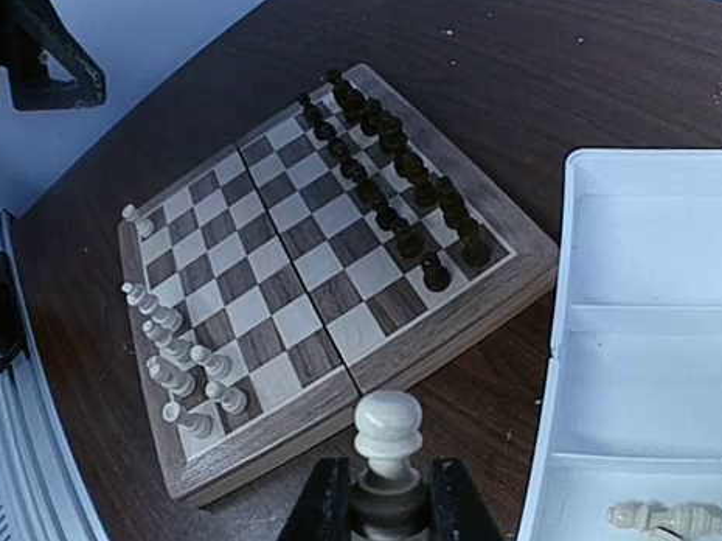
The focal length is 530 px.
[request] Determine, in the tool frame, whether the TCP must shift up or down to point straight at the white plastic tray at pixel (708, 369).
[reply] down
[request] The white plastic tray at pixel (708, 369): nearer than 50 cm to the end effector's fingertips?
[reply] yes
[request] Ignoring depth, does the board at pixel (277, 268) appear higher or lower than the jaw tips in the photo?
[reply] higher
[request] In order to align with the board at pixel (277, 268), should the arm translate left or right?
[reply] left
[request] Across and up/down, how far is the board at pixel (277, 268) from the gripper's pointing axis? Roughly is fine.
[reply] left: 0.07 m, down: 0.10 m
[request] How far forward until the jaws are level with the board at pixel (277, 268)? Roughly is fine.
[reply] ~0.25 m
